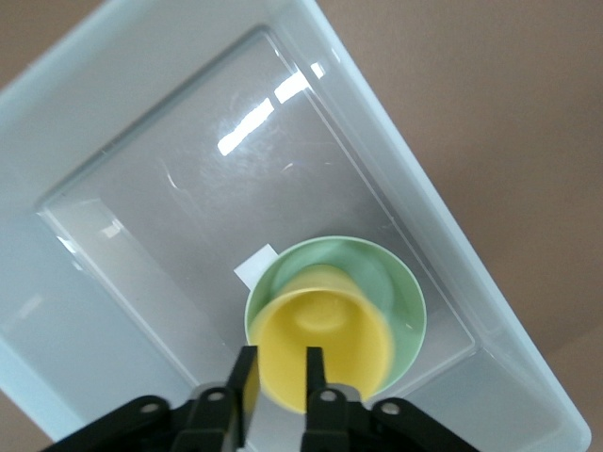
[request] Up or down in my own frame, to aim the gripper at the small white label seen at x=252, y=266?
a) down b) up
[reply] b) up
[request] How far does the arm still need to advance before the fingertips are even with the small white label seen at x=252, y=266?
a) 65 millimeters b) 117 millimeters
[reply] b) 117 millimeters
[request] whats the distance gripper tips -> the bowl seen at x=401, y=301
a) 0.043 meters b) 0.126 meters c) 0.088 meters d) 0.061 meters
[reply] b) 0.126 meters
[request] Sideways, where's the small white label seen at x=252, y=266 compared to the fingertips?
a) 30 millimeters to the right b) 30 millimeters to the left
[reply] b) 30 millimeters to the left
